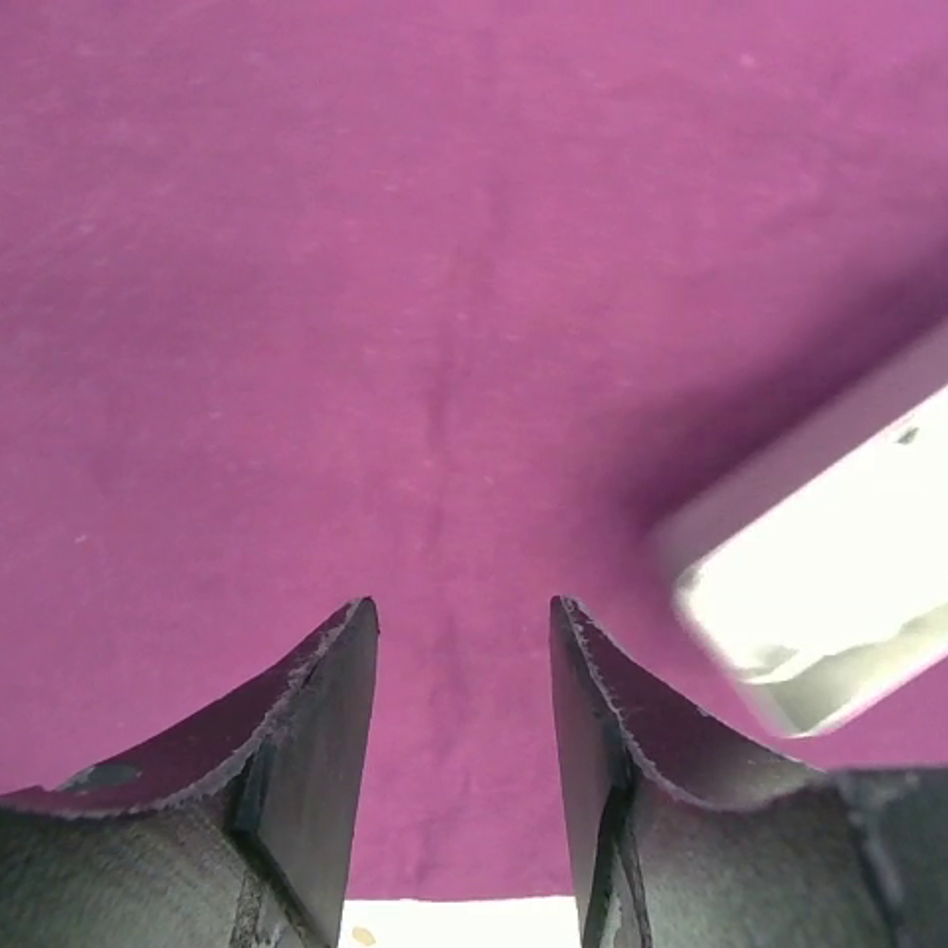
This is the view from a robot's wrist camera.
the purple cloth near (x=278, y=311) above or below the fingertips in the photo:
above
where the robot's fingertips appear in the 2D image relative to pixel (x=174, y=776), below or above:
above
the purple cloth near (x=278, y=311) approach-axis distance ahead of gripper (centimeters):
12.8
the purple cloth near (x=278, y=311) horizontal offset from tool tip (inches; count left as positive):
+2.6
